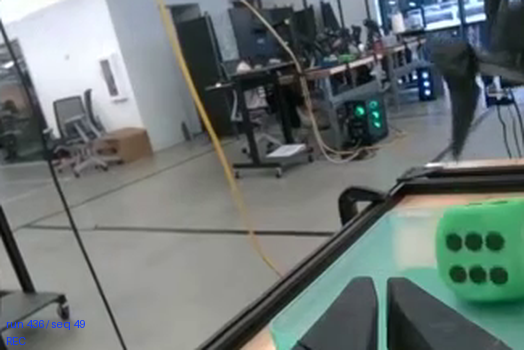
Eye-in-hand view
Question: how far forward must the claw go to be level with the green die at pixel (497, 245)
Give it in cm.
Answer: 31.3

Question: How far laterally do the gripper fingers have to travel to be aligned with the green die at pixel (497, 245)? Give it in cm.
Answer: 13.1 right

